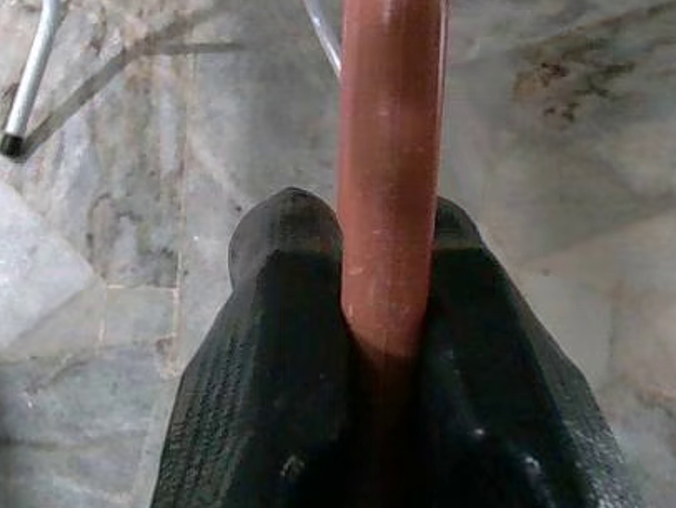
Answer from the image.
Input: Say which is more distant from the camera: point x=357, y=234 or point x=142, y=99.
Output: Point x=142, y=99.
Input: Tell me how far into the scene point x=120, y=260 sits, measured from the camera.
Output: 85.6 centimeters.
Input: Taking depth into account, what's the distance between point x=142, y=99 and point x=665, y=308?
Output: 74.7 centimeters.
Input: How far do you reckon point x=2, y=25 is from point x=357, y=234?
Output: 110.6 centimeters.
